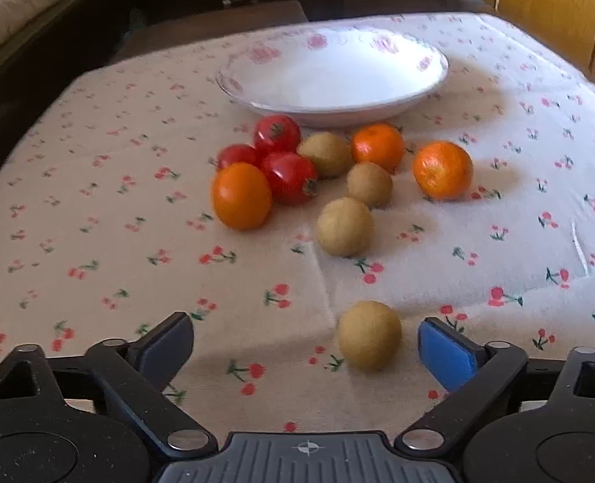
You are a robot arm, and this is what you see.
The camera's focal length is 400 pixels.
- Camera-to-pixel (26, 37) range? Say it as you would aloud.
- sixteen inches
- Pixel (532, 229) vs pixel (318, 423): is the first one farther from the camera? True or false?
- true
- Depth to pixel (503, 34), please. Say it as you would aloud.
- sixteen inches
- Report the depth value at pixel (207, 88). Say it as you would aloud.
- fourteen inches
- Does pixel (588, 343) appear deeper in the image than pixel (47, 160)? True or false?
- false
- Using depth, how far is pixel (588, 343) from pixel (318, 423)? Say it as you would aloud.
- five inches
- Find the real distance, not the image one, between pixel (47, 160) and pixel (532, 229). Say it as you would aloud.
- fourteen inches
